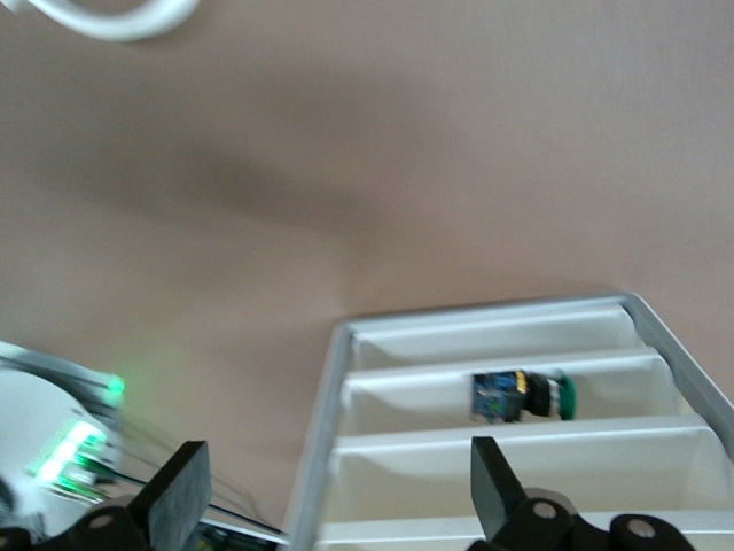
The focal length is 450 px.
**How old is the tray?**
I can't tell the tray's age from a photo.

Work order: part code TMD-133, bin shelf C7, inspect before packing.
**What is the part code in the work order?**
The part code is TMD-133.

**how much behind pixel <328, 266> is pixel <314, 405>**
4.1 in

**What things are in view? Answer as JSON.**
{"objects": ["white tray with compartments and a grey rim", "green-capped part with a black and blue body", "black gripper fingers", "white device with green lights", "dark cable", "brownish surface", "white curved object"]}

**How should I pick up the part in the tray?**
Grip it gently by its body and lift straight out.

